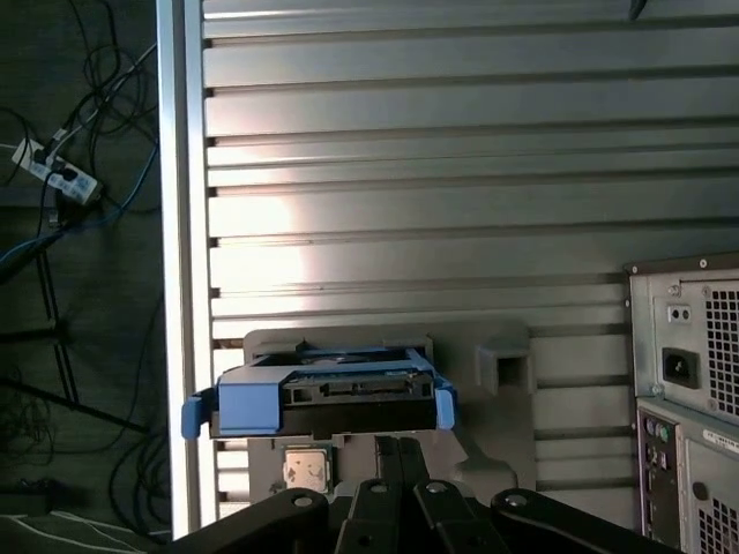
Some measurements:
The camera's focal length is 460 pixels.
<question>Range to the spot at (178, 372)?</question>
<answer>The depth is 14.0 in.</answer>
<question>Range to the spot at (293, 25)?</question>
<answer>The depth is 14.2 in.</answer>
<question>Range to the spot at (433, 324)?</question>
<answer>The depth is 13.8 in.</answer>
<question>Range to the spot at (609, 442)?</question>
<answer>The depth is 13.9 in.</answer>
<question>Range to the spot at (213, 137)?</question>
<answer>The depth is 14.2 in.</answer>
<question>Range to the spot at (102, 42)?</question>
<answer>The depth is 47.2 in.</answer>
